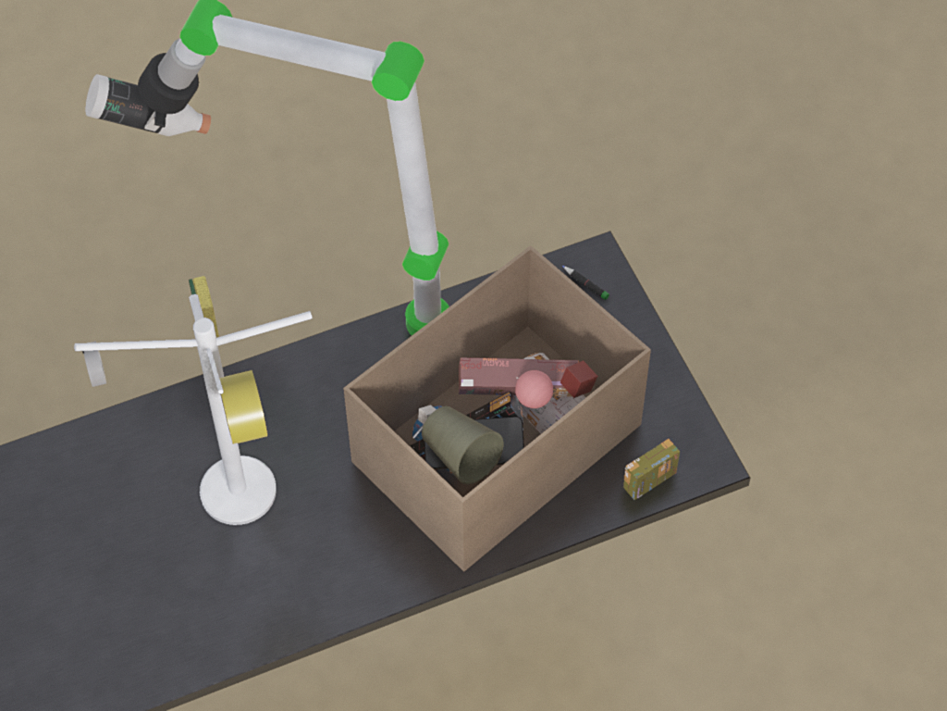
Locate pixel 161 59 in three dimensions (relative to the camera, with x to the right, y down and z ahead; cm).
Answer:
(-46.1, -43.6, 298.4)

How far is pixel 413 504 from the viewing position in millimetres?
3054

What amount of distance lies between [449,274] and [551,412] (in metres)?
1.179

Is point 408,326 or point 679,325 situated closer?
point 408,326

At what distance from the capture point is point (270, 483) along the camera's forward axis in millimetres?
3130

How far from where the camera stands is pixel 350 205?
434.5 centimetres

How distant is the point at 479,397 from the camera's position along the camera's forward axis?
322.4 cm

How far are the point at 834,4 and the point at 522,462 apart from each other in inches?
82.68

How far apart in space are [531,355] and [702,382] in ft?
3.364

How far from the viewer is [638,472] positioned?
10.088 feet

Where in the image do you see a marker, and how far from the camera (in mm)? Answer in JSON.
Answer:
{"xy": [587, 283], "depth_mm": 3331}

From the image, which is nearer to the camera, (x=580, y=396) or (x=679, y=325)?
(x=580, y=396)

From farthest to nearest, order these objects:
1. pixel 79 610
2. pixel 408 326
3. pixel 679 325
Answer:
1. pixel 679 325
2. pixel 408 326
3. pixel 79 610

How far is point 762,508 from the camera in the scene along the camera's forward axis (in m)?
3.948

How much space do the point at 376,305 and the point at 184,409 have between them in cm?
104.0

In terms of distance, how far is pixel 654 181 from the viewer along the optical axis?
14.358ft

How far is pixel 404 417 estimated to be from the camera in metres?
3.187

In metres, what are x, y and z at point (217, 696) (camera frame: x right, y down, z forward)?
(-0.473, 0.631, 3.742)
